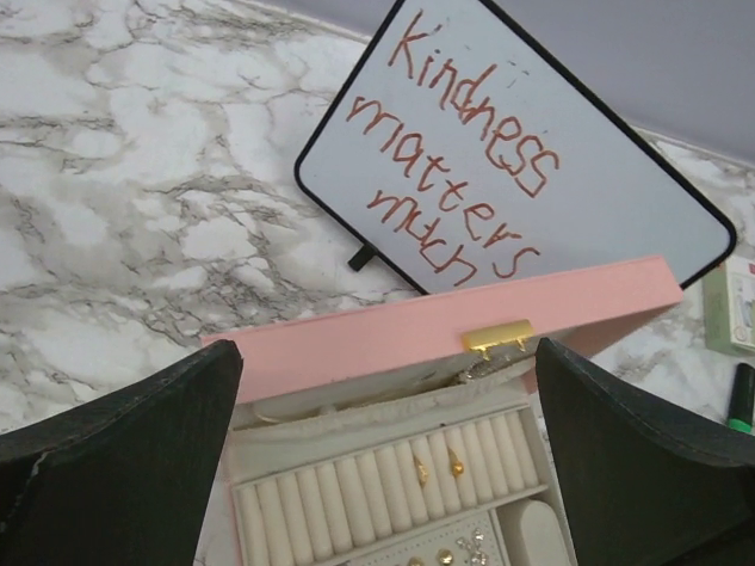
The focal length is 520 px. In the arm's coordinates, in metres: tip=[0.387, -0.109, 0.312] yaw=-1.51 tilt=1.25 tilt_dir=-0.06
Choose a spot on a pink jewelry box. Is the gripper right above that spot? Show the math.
Pink jewelry box: pixel (366, 368)
Going straight down, the gripper lands at: (345, 379)
Offset right in the image ≈ 0.007 m
Offset up in the image ≈ 0.005 m
Image right, in the arm's axes = (cos(yaw), sin(yaw)) = (cos(-1.51), sin(-1.51)) = (0.061, -0.998)
Image up, in the arm's axes = (-sin(yaw), cos(yaw)) = (0.998, 0.061)
Move = offset right * image right + offset up * image up = 0.007 * (0.061, -0.998) + 0.005 * (0.998, 0.061) = (0.005, -0.007) m
New position = tip + move = (0.387, -0.109) + (0.005, -0.007) = (0.392, -0.116) m
Distance to move = sqrt(0.005^2 + (-0.007)^2) = 0.009 m
Lined up (within 0.02 m)? 0.009 < 0.02, so yes
